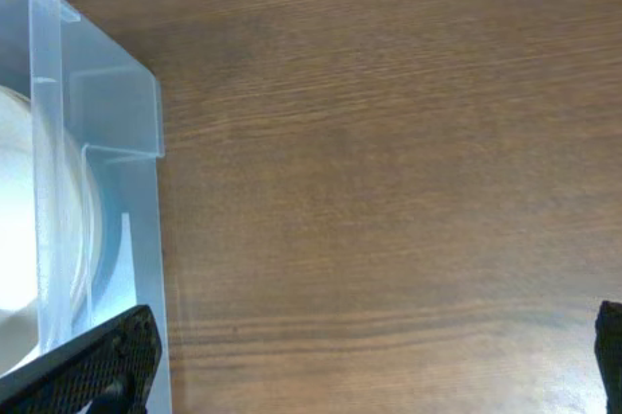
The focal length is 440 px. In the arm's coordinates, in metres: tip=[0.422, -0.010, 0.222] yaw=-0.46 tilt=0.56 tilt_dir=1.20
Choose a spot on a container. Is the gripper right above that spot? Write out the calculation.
Container: at (19, 42)
Going straight down, the gripper lands at: (385, 256)
Gap right in the image ≈ -0.242 m
Gap up in the image ≈ 0.141 m
Image right, in the arm's axes = (cos(yaw), sin(yaw)) = (cos(-0.46), sin(-0.46)) = (0.896, -0.444)
Image up, in the arm's axes = (-sin(yaw), cos(yaw)) = (0.444, 0.896)
Move = gap right * image right + gap up * image up = -0.242 * (0.896, -0.444) + 0.141 * (0.444, 0.896) = (-0.154, 0.234) m
Goal = tip + move = (0.422, -0.010) + (-0.154, 0.234) = (0.268, 0.224) m
Length of the move = sqrt((-0.154)^2 + 0.234^2) = 0.280 m
Lined up (within 0.02 m)? 0.280 >= 0.02, so no
